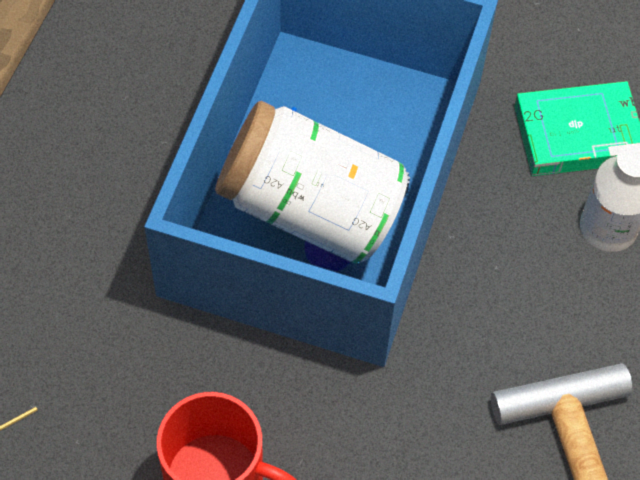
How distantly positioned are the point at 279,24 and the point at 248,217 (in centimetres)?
19.7

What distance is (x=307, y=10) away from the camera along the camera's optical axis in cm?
131.1

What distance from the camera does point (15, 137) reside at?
1.294m

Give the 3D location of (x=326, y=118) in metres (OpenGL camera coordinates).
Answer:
(0.006, 0.109, -1.308)

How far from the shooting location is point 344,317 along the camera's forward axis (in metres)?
1.141

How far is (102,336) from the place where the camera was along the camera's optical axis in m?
1.204

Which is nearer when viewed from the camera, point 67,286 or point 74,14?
point 67,286

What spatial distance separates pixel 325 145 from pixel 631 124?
323 millimetres

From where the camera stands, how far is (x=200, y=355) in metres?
1.199

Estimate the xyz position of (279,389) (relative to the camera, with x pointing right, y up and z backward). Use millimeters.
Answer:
(-33, -121, -1186)

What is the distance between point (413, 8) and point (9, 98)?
37.1 cm

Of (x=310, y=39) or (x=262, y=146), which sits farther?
(x=310, y=39)

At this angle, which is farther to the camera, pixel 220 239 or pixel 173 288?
pixel 173 288

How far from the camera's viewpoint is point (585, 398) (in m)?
1.166

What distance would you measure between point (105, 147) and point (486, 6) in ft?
1.163

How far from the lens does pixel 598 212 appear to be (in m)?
1.214

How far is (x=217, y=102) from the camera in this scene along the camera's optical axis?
1.187 metres
